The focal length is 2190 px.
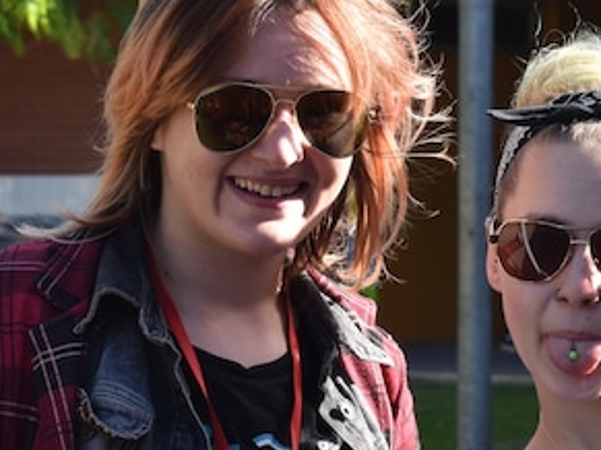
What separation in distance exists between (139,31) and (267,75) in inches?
6.1

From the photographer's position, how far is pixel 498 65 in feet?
59.4

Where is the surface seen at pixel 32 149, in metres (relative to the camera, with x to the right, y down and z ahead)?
(-2.65, -0.74, 21.65)

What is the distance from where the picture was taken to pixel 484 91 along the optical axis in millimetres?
7679

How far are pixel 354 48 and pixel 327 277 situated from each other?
14.8 inches

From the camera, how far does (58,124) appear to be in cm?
2155

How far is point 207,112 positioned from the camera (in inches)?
82.8

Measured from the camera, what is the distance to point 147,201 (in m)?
2.29

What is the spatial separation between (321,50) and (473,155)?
17.6 feet

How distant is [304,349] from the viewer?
231cm

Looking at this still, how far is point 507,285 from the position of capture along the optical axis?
2.06 m

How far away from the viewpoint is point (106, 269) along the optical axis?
85.3 inches

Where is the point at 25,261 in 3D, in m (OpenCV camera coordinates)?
(-0.27, 0.04, 2.16)

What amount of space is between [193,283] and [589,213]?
432 millimetres

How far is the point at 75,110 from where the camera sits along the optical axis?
70.4 ft

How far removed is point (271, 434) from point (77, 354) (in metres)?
0.23

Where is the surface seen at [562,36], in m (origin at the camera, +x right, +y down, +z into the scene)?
(0.31, -0.23, 2.61)

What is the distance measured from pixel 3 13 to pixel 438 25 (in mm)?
9961
